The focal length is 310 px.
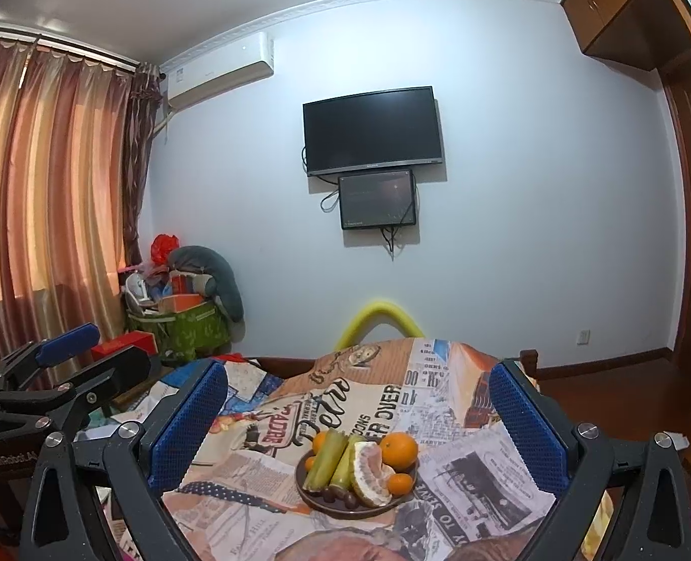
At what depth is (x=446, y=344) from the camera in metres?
0.897

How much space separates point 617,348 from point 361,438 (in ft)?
6.528

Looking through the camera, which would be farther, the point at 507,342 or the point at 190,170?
the point at 190,170

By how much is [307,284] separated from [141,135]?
66.91 inches

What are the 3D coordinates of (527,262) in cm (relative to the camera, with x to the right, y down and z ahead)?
(98.8, -9.6, 149.6)

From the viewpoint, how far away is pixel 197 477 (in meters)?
0.435

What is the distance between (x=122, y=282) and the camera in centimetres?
171.0

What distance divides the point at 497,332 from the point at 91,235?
8.122ft

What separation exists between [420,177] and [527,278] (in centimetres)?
81.1

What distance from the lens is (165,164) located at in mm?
1953

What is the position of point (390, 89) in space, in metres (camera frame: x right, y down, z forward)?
(0.236, -1.030, 1.442)

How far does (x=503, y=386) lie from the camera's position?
104 mm

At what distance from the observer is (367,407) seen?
2.211 feet

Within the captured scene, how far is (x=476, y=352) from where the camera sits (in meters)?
0.851

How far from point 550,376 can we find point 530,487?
156.9 centimetres

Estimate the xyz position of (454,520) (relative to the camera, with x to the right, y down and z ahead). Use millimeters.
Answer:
(144, 326, 311)

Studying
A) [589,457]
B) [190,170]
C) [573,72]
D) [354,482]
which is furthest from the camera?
[190,170]

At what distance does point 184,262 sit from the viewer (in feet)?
5.895

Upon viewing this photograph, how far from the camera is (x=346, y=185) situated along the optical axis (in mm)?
1590

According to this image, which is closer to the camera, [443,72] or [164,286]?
[443,72]

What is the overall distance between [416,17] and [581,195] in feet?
4.743

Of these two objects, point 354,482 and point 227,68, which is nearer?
point 354,482

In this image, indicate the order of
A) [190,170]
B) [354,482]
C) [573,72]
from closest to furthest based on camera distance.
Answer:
[354,482]
[573,72]
[190,170]
